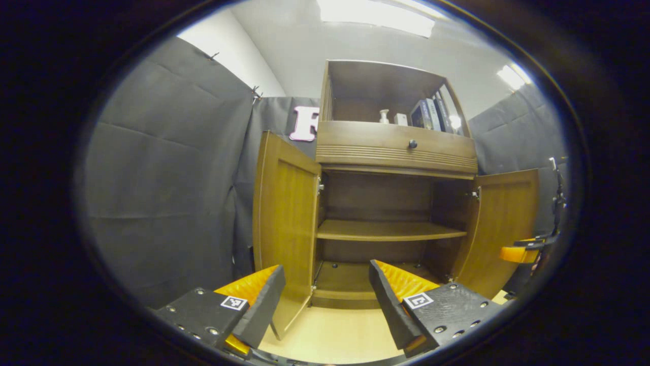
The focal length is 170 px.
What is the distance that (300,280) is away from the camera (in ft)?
1.204

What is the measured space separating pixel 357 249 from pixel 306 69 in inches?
111.79

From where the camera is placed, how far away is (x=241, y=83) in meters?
1.021

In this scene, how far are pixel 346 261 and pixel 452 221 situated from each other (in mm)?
632

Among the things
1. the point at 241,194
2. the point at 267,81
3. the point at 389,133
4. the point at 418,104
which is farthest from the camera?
the point at 267,81

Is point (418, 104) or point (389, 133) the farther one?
point (418, 104)

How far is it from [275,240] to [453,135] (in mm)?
659

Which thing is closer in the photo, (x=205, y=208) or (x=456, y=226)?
(x=456, y=226)

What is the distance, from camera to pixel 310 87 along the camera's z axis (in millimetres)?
2491

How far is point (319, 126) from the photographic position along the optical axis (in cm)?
50.8

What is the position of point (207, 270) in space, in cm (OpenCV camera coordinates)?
(-71.9, 59.2, 66.5)

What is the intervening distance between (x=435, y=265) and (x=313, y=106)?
4.986ft

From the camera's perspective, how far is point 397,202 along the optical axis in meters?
0.811

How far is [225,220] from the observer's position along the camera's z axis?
2.935 ft

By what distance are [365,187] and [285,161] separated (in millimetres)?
646

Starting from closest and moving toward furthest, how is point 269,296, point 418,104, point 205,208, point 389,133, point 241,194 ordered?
point 269,296 < point 389,133 < point 418,104 < point 205,208 < point 241,194

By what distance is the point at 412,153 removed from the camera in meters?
0.454

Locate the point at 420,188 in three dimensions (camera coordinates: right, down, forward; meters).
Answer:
(0.535, 0.021, 0.799)

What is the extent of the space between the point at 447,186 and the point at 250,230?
123.6 centimetres

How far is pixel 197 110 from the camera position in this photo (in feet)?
2.126

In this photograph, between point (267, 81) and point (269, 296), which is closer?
point (269, 296)

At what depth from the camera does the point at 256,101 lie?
124.7 centimetres

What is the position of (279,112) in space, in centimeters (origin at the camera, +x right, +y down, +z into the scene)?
(-38.8, -70.4, 121.5)
